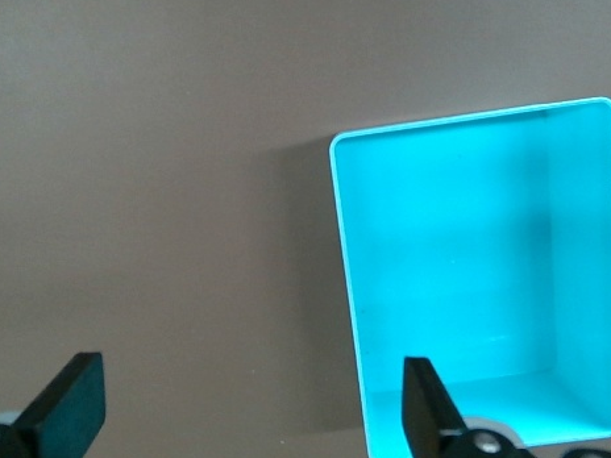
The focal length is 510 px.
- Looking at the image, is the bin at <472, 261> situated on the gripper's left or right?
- right
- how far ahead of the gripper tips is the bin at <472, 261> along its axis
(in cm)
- 37.6 cm
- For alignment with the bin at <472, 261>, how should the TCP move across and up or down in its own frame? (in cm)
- right by 20.8 cm, then down by 6.9 cm
